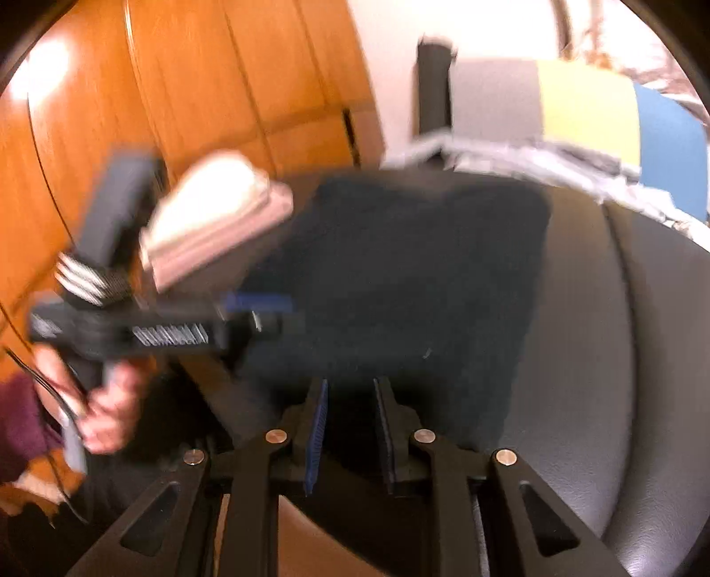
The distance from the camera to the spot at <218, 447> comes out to 15.1 centimetres.
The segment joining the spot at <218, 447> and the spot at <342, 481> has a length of 8.7 centimetres.
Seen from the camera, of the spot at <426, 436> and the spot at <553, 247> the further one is the spot at <553, 247>.
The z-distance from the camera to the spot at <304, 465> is 6.8 centimetres.
